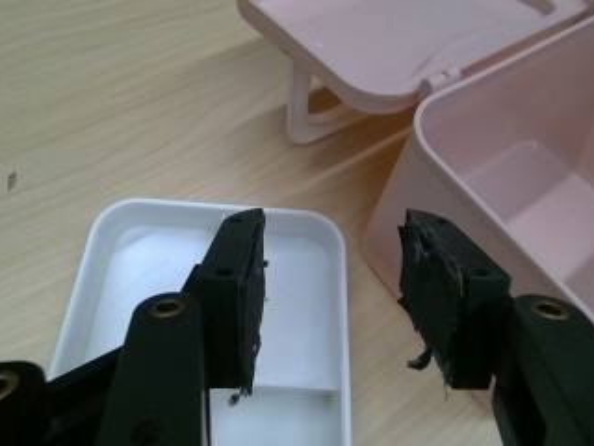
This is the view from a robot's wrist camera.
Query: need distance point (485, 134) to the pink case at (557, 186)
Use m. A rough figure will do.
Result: 0.10 metres
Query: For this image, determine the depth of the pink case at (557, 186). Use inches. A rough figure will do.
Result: 13 inches
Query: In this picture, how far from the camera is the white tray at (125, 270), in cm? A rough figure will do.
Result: 26 centimetres
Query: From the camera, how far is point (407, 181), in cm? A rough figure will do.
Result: 20 centimetres
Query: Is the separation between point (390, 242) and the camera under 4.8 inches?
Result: No
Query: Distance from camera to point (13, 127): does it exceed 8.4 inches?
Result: Yes
